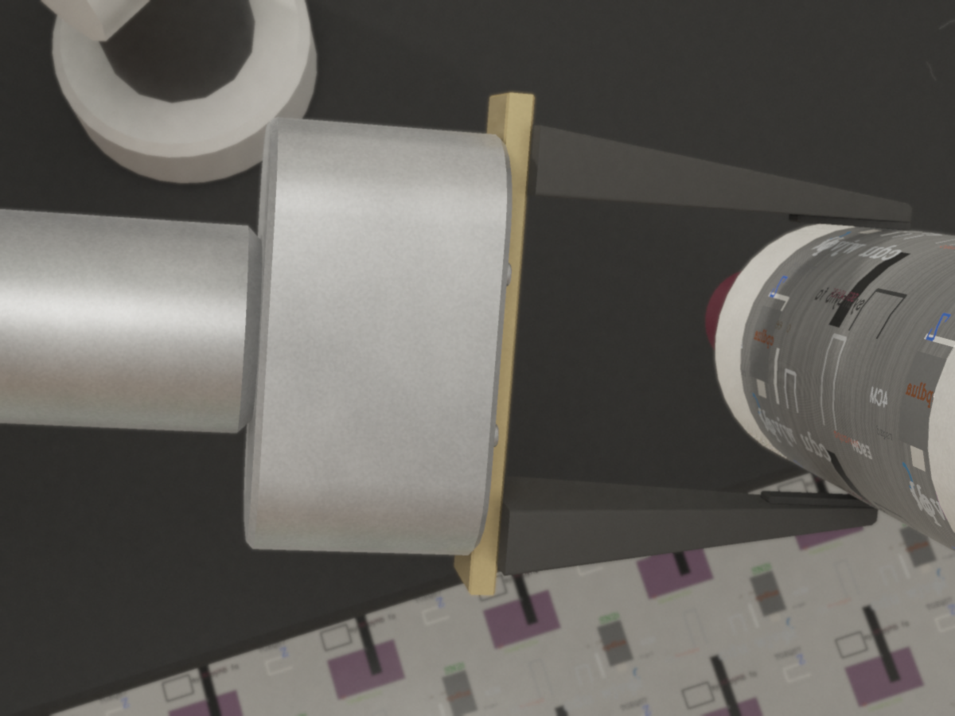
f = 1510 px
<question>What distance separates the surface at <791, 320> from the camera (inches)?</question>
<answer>Roughly 13.4 in.</answer>
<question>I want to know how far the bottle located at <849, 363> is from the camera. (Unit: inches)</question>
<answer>Roughly 12.0 in.</answer>
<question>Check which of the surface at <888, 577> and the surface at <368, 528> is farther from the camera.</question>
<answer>The surface at <888, 577>.</answer>
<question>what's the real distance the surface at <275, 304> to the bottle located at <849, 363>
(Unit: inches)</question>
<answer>Roughly 4.6 in.</answer>
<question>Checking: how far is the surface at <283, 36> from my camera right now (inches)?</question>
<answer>Roughly 24.1 in.</answer>
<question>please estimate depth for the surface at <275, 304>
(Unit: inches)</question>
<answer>Roughly 11.8 in.</answer>
